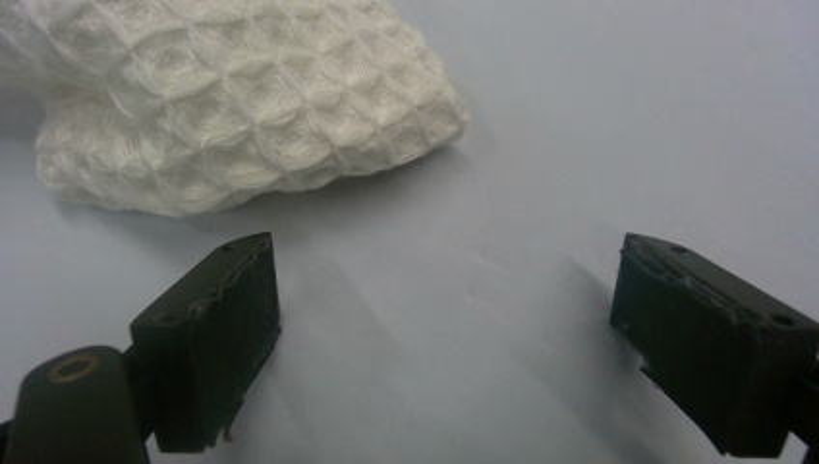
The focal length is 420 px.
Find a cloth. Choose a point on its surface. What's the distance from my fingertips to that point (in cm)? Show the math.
Where the fingertips would meet: at (441, 256), depth: about 11.2 cm
Cloth: at (240, 99), depth: about 8.7 cm
Forward = object depth - fingertip depth = 8.7 - 11.2 = -2.5 cm
Right of the fingertips: about -4.4 cm
Down from the fingertips: about -3.4 cm
Total distance = sqrt(forward^2 + right^2 + down^2) = sqrt((-2.5)^2 + (-4.4)^2 + (-3.4)^2) = 6.1 cm
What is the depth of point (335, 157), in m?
0.097
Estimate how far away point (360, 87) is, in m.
0.099
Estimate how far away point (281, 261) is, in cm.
10.9
